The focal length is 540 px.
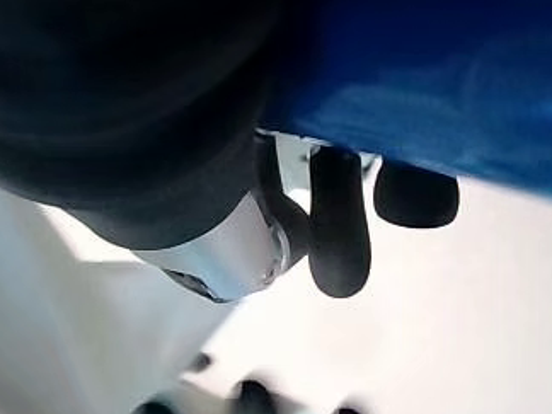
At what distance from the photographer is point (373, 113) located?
0.273 ft

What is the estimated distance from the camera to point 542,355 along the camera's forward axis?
2.577 ft

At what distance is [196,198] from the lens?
8.3cm

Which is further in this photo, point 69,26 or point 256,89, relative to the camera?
point 256,89

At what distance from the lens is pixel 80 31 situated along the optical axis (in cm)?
5.3

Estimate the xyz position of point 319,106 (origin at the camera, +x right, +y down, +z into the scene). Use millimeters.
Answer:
(7, -17, 90)

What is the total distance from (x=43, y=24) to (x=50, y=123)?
0.01 m

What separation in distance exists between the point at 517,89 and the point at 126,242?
64mm

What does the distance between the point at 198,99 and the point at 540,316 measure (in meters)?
0.81

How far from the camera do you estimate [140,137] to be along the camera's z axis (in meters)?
0.07

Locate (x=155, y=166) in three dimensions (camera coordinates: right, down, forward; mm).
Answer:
(-15, -5, 71)

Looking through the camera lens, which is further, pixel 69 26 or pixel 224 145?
pixel 224 145

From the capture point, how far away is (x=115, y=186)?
2.80 inches

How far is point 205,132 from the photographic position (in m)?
0.07

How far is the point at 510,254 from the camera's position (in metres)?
0.72

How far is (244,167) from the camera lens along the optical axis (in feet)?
0.28

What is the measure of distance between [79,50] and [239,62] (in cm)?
1.9

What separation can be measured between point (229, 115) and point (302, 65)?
0.077 ft

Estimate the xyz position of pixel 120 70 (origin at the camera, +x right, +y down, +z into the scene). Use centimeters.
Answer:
(-1.5, -1.3, 5.7)

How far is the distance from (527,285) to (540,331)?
3.61 inches
